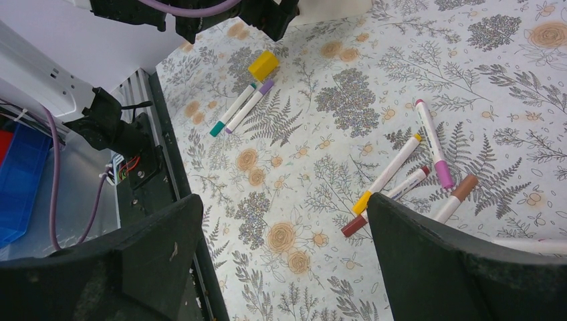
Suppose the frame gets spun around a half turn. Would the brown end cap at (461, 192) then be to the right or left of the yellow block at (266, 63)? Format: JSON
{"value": "left"}
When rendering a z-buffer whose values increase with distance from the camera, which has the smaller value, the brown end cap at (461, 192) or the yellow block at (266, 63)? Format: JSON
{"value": "the brown end cap"}
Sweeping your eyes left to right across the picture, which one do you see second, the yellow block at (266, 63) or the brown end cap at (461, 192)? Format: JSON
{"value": "the brown end cap"}
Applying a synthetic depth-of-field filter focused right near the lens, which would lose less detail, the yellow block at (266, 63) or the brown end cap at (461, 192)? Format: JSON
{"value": "the brown end cap"}
